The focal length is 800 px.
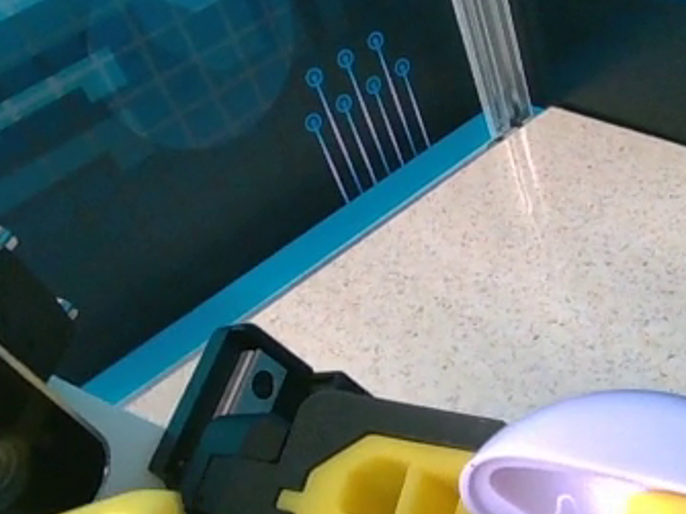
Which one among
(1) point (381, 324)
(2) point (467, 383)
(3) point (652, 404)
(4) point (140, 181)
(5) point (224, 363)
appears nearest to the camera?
(3) point (652, 404)

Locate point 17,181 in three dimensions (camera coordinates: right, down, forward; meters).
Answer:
(-0.256, -0.060, 0.644)

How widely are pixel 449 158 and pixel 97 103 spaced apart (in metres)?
0.352

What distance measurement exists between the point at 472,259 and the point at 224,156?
0.242m

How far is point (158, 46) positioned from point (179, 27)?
23 mm

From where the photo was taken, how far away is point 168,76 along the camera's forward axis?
677 millimetres

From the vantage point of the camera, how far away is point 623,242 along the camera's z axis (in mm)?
624

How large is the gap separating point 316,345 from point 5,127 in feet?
0.963

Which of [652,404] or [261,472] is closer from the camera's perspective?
[652,404]

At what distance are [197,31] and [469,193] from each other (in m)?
0.282

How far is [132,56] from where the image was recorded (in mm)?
656

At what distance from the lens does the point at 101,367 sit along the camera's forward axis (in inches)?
29.26

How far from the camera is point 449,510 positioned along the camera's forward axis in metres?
0.122

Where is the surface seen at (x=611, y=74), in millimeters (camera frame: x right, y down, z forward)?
(250, -170, 729)

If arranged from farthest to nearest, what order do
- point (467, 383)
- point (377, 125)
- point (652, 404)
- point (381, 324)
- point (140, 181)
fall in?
1. point (377, 125)
2. point (140, 181)
3. point (381, 324)
4. point (467, 383)
5. point (652, 404)

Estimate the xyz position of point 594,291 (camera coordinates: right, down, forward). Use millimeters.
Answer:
(189, 26, 593)

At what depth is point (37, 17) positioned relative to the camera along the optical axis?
1.999 ft

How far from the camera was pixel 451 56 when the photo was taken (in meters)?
0.827

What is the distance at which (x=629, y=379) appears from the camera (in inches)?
20.50

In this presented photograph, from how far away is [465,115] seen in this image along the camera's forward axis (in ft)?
2.845

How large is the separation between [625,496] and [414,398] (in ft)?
1.604

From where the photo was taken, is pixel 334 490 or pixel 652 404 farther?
pixel 334 490

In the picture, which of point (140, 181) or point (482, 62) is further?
point (482, 62)
